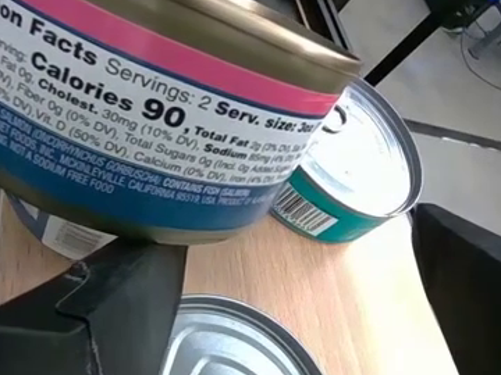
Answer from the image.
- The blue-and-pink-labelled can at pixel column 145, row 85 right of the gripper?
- Nope
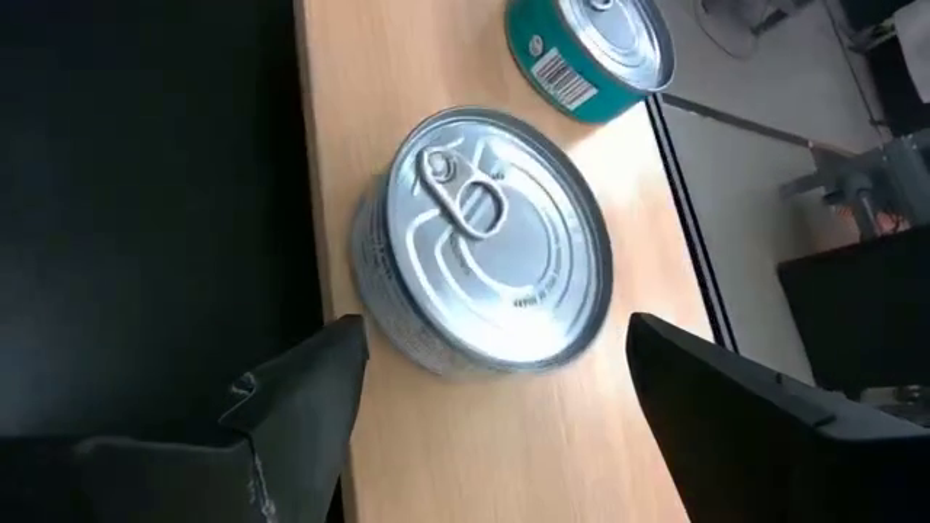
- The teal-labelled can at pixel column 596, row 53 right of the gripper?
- Yep
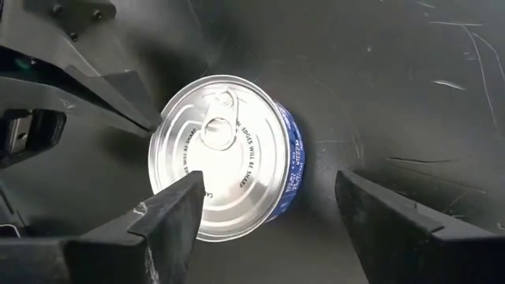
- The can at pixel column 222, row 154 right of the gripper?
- Nope
